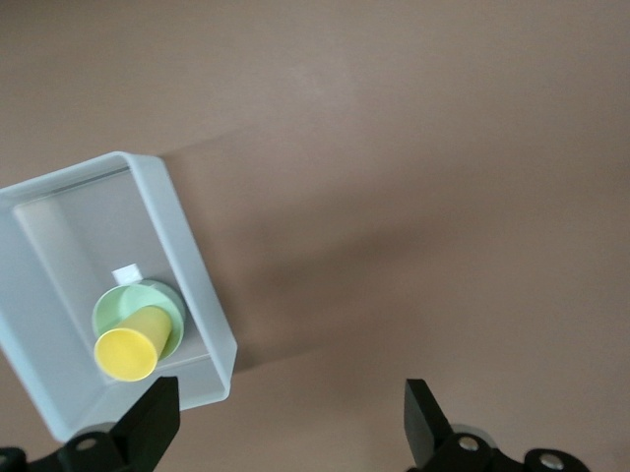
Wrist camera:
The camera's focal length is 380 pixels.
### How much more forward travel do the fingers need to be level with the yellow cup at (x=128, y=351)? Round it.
11 in

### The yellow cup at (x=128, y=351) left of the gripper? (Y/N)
Y

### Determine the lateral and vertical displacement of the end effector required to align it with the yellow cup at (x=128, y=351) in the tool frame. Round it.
left 8 in / down 4 in

